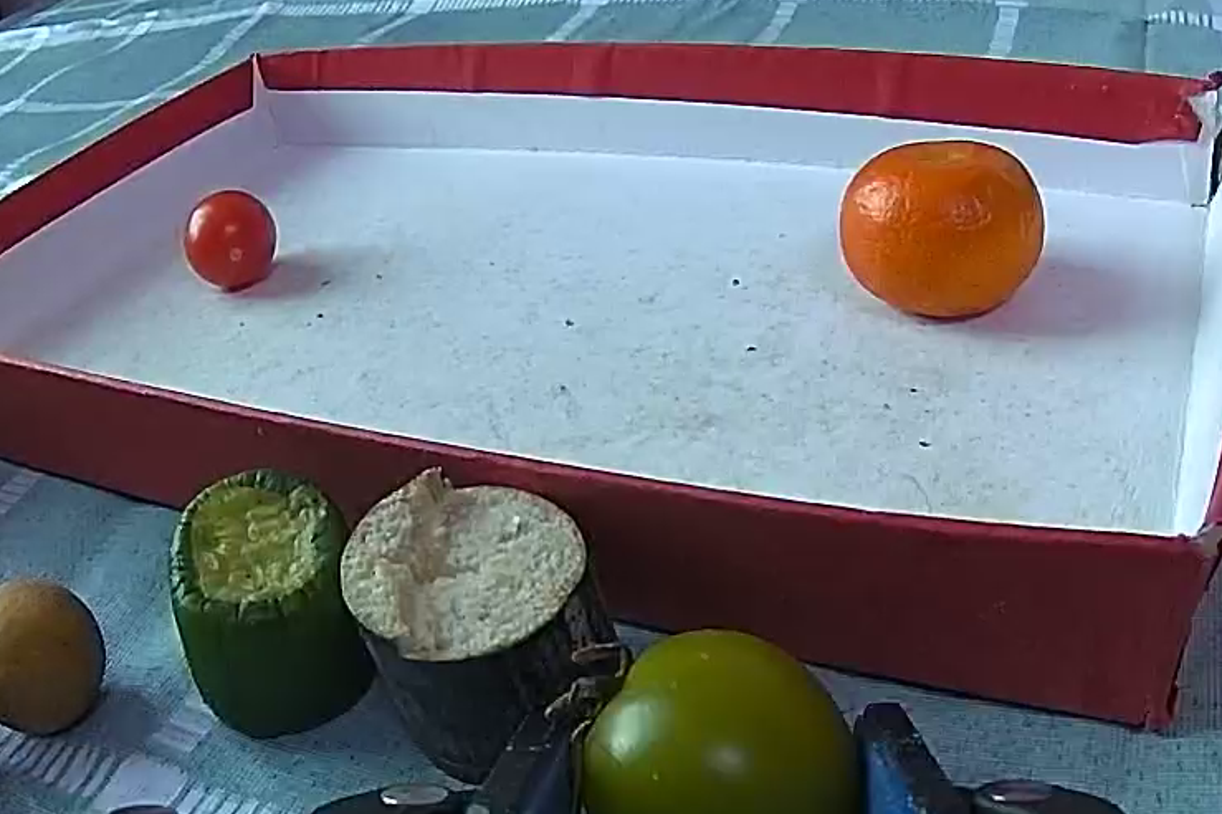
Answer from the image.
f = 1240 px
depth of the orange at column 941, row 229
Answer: About 25.4 centimeters.
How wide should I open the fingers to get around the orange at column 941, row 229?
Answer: About 4.5 centimeters.
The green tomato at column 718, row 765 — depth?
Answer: About 12.4 centimeters.
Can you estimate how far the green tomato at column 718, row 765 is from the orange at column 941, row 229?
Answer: About 15.9 centimeters.
